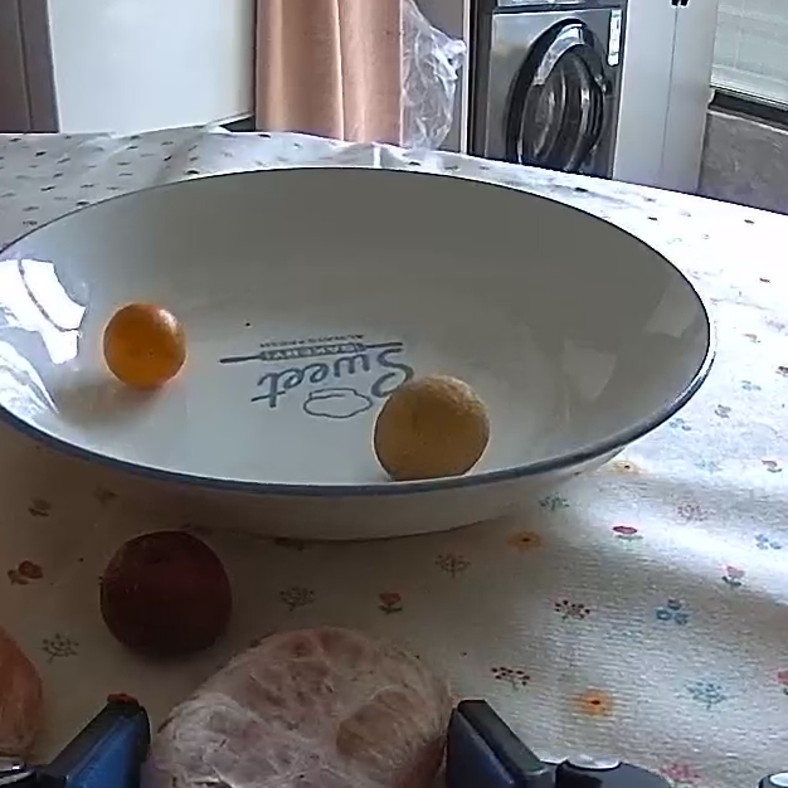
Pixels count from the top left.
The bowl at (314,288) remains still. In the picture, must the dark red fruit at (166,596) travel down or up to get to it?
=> up
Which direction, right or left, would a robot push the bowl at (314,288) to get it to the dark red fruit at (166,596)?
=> left
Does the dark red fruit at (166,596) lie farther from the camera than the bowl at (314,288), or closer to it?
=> closer
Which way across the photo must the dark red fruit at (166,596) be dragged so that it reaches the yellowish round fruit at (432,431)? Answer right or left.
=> right
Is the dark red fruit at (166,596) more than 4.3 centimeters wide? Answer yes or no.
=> no
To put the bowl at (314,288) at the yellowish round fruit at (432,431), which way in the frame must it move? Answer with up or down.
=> down
